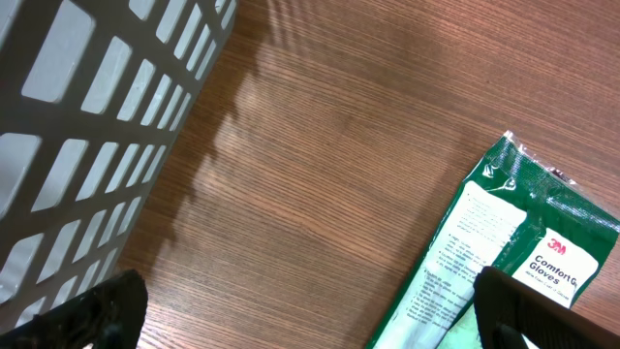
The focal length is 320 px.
Measured against the claw, the packet located at (521, 226) lies right.
The side-to-side move that centers the gripper on the grey basket located at (107, 61) is 66 mm to the left.
The forward offset of the packet located at (521, 226) from the gripper's fingertips along the gripper's axis is 131 mm.
In the pointing direction, the distance still to close between the jaws and the grey basket located at (107, 61) is 37 mm.
